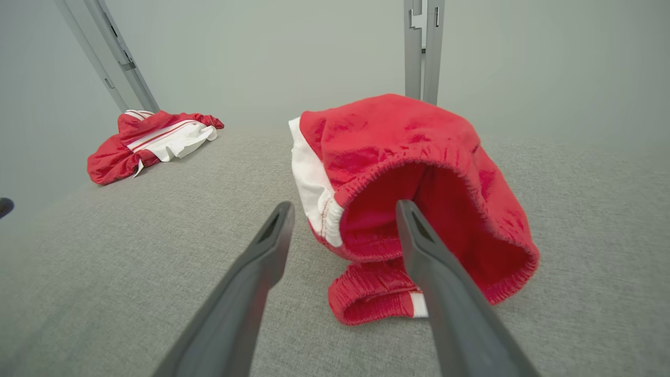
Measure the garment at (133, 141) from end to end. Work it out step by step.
Real size ≈ 22.0 cm
Opposite edges: (88, 158), (204, 115)
Size in the image = √((204 - 88)² + (158 - 115)²) = 124 px
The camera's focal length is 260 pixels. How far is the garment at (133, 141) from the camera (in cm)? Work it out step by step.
Distance from the camera = focal length · real size / size in the image = 260 · 22.0 / 124 = 46.1 cm
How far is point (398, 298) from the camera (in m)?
0.158
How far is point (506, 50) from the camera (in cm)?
50.5
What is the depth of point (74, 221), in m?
0.331
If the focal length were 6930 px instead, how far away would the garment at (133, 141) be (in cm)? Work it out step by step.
Distance from the camera = focal length · real size / size in the image = 6930 · 22.0 / 124 = 1229.5 cm
